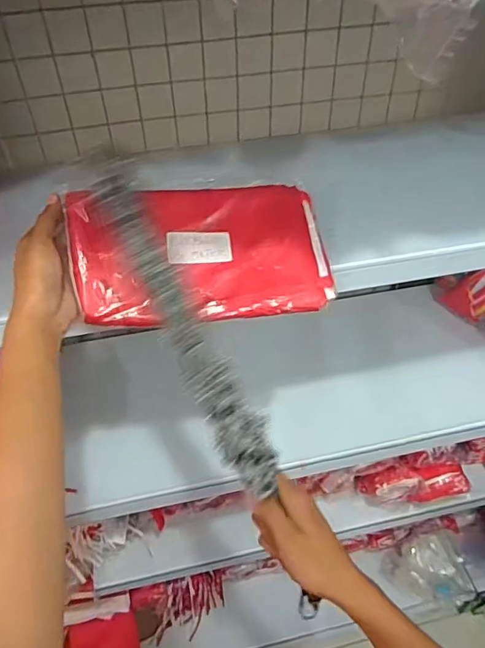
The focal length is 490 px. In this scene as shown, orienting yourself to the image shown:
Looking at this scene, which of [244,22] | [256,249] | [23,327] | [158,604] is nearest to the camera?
[23,327]

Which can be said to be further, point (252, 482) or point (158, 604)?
point (158, 604)

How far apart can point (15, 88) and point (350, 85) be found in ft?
1.603

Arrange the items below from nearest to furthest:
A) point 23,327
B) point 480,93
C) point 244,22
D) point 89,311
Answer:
point 23,327
point 89,311
point 244,22
point 480,93

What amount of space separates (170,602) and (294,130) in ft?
3.510

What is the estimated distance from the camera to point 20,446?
13.93 inches

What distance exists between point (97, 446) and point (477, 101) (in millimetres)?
849

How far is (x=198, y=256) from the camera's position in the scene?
1.605 ft

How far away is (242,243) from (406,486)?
707mm

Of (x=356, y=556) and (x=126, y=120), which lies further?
(x=356, y=556)

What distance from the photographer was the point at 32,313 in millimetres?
404

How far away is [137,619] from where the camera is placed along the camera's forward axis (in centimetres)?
113.0

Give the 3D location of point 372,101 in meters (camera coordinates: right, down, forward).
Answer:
(0.210, -0.357, 0.786)

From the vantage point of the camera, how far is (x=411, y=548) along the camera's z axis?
1.215 metres

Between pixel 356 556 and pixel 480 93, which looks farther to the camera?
pixel 356 556

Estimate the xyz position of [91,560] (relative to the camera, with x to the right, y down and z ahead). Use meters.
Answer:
(-0.279, 0.438, 0.907)

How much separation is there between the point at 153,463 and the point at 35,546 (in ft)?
1.468

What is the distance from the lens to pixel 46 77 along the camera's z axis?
2.180 ft

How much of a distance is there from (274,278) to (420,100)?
51.2 cm

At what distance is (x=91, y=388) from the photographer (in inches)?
33.65

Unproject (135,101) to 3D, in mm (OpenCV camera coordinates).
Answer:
(-155, -323, 712)

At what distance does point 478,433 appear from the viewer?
2.765ft

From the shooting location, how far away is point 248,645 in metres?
1.187
